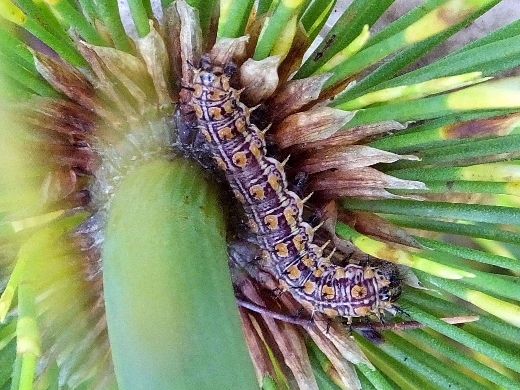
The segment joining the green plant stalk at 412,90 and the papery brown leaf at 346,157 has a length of 13 mm.
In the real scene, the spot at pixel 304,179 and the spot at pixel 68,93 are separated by 26 mm, point to point.
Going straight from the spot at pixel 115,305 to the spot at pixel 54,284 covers 16 mm.
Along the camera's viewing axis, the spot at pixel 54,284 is 72 mm out.
